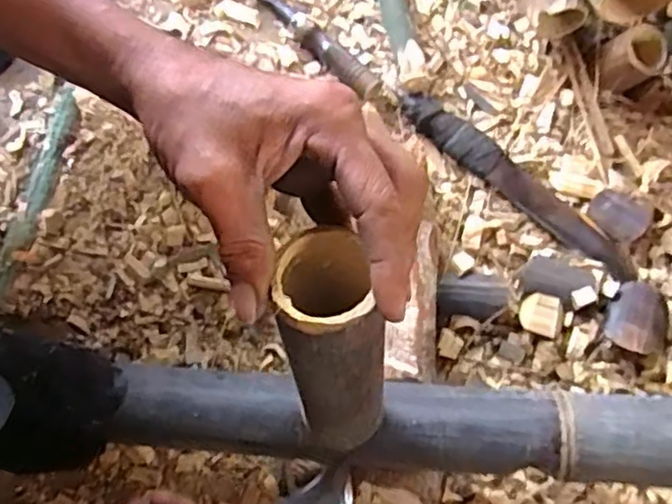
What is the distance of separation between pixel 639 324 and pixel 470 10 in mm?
340

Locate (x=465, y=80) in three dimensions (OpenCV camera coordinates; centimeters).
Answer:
(12.6, -16.7, 65.8)

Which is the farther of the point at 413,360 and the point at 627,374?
the point at 627,374

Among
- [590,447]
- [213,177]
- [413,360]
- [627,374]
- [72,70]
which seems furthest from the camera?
[627,374]

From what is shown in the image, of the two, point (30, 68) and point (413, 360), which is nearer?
point (413, 360)

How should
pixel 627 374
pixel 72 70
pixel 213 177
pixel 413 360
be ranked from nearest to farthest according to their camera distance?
pixel 213 177
pixel 72 70
pixel 413 360
pixel 627 374

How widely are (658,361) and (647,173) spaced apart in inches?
6.99

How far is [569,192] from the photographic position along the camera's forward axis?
2.054ft

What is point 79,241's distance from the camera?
59.0cm

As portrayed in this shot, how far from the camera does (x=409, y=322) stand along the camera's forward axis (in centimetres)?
53.5

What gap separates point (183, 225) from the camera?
0.598 meters

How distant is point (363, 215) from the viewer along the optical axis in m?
0.287

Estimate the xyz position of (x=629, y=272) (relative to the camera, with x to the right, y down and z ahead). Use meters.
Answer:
(0.257, 0.018, 0.600)

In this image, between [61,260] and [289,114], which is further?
[61,260]

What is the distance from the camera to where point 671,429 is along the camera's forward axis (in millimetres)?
464

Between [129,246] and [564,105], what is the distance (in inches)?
17.12

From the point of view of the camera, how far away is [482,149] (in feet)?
2.039

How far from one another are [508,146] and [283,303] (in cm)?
40.1

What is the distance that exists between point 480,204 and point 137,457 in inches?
14.88

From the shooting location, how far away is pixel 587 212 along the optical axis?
0.620 metres

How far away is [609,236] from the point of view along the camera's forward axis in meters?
0.610

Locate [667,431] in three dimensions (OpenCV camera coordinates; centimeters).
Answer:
(22.5, 12.2, 46.3)

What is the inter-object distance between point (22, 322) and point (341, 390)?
347 mm
